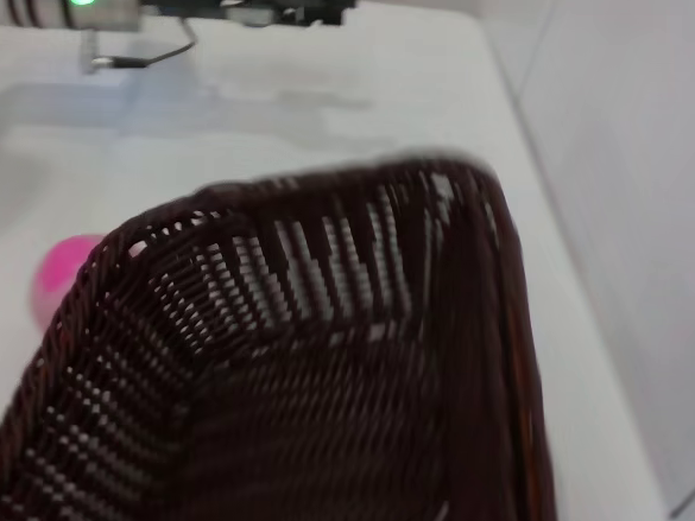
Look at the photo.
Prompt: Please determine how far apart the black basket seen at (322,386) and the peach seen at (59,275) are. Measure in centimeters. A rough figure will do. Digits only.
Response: 18

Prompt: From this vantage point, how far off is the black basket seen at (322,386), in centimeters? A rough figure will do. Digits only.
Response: 45

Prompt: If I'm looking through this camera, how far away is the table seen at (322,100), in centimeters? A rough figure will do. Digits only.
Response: 68

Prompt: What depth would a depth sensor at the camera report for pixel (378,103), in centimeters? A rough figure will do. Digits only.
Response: 68

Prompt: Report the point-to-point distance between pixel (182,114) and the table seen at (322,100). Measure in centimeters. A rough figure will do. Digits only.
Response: 13

